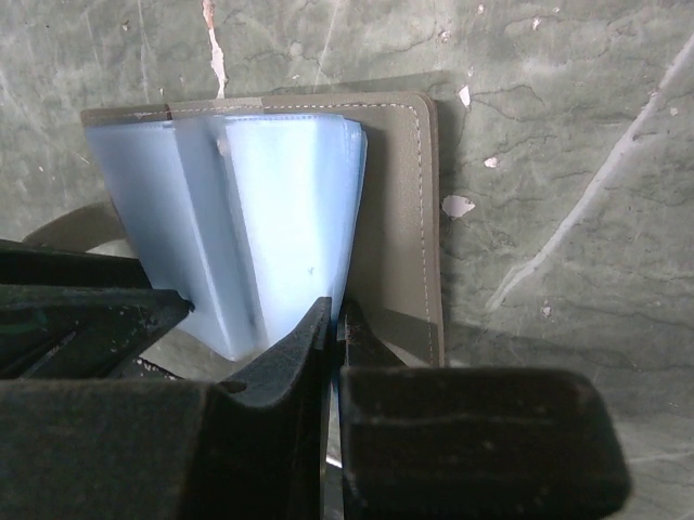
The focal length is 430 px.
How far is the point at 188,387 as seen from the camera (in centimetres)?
3.4

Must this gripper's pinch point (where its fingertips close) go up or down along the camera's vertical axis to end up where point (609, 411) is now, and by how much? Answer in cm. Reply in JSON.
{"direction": "down", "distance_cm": 2.7}

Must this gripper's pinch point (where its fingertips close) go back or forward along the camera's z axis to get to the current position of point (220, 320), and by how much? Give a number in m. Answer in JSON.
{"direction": "forward", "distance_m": 0.025}

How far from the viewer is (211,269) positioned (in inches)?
6.49

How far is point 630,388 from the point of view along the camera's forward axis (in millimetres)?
114

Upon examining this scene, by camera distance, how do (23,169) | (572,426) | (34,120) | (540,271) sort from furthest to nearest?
1. (23,169)
2. (34,120)
3. (540,271)
4. (572,426)

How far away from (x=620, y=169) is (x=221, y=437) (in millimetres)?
98

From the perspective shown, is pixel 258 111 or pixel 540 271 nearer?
pixel 540 271

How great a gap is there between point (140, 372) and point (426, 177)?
0.24 metres

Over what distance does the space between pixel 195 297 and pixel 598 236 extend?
14.7cm

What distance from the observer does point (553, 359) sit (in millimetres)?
122

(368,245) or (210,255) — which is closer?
(368,245)

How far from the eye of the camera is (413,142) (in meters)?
0.11

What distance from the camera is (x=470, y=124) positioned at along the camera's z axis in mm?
107

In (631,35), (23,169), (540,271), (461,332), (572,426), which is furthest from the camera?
(23,169)

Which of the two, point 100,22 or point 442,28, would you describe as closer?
point 442,28

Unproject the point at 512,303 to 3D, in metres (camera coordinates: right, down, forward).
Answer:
(0.045, 0.013, 0.122)

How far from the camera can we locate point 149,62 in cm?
15.5

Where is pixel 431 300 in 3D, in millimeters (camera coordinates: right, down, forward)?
(23, 14, 132)

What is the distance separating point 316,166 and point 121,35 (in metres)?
0.10

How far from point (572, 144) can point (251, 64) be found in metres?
0.10

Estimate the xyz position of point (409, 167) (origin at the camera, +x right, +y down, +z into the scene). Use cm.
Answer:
(1.5, -2.5, 11.7)

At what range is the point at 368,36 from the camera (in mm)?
111

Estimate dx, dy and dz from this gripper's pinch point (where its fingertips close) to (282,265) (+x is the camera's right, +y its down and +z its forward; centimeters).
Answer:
(-2.3, -1.4, 0.6)

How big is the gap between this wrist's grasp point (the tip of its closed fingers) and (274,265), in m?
0.03

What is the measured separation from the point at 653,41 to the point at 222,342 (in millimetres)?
170

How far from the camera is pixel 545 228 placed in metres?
0.11
